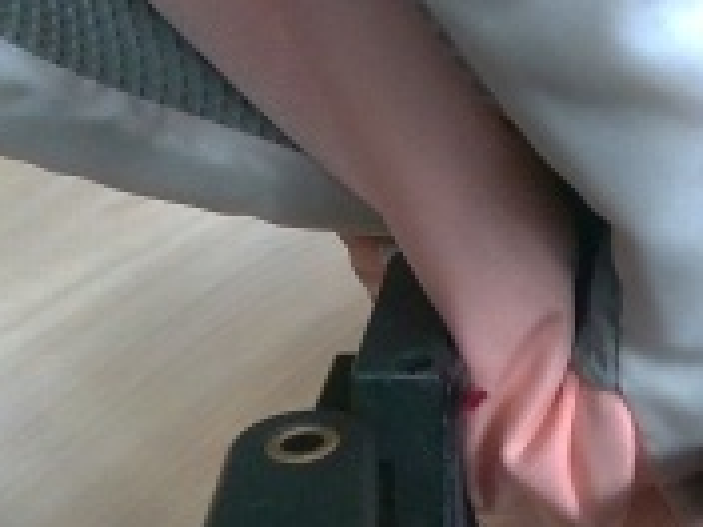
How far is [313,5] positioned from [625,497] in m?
0.056

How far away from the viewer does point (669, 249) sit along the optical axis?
0.219 ft

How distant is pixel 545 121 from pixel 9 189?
0.234 metres

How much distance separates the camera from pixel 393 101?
0.261 ft

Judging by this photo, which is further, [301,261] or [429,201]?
[301,261]

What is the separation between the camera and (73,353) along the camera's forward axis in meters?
0.256

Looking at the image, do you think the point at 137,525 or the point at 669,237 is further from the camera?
the point at 137,525

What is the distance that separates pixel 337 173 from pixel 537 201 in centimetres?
2.2

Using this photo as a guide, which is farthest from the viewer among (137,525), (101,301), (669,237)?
(101,301)

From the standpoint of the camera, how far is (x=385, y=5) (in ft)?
0.250

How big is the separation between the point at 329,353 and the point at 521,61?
20.8cm

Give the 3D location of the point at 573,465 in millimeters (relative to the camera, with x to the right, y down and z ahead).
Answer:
(22, 20, 83)

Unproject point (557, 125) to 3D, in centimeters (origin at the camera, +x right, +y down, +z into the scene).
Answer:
(1.6, -1.1, 6.6)

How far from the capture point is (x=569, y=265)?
81 mm

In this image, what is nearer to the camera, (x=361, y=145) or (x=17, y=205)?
(x=361, y=145)

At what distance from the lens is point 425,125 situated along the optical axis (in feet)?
0.261

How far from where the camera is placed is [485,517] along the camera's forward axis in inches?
3.67

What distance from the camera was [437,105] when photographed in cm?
7.9

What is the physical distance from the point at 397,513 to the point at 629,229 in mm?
35

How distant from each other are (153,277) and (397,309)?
0.616ft

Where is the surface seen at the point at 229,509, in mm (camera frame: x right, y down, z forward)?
(-9, 19, 68)

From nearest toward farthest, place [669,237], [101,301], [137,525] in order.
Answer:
1. [669,237]
2. [137,525]
3. [101,301]

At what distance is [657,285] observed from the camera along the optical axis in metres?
0.070
